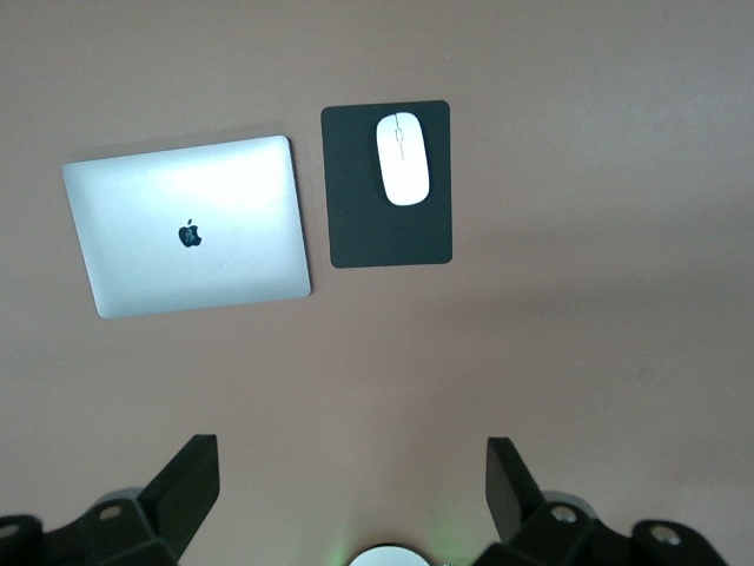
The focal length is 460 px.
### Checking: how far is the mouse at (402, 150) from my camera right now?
Roughly 57.0 centimeters

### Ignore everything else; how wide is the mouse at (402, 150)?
Roughly 5.9 centimeters

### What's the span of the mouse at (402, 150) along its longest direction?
Roughly 11.3 centimeters

